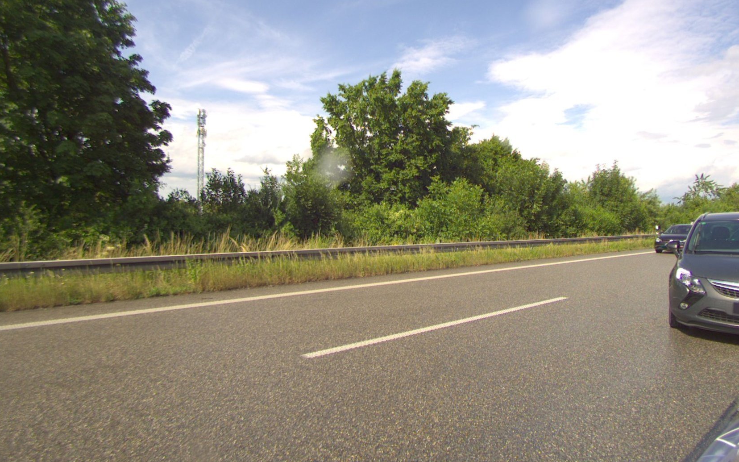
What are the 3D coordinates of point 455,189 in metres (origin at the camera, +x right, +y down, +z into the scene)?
(3.72, -1.71, 19.10)

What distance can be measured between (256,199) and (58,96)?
619cm

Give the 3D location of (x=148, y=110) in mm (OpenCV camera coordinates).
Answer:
(-6974, -3651, 14004)

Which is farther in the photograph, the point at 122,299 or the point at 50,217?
the point at 50,217

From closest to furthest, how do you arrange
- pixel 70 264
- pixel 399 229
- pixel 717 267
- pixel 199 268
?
pixel 717 267 → pixel 70 264 → pixel 199 268 → pixel 399 229

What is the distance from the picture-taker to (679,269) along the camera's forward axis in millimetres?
6001

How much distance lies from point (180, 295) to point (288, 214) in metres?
6.30

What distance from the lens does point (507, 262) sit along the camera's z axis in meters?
15.9

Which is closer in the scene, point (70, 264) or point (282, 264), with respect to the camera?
point (70, 264)

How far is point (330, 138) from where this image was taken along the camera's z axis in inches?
1019

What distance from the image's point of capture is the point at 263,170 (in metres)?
16.7

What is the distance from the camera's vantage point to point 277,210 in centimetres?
1362

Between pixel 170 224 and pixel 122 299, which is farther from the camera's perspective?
pixel 170 224

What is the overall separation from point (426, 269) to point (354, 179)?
44.3 feet

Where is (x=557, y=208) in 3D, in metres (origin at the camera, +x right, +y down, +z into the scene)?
(11.24, -1.29, 26.37)

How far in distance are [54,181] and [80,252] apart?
1.70m

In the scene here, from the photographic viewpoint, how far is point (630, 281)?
10787 millimetres

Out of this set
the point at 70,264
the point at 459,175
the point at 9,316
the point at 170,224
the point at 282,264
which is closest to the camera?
the point at 9,316

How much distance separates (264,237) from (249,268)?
155 inches

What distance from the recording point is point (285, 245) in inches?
536

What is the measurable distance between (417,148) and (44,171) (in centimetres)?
1738

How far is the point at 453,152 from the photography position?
27.4 metres

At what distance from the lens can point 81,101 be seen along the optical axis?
11.2 m
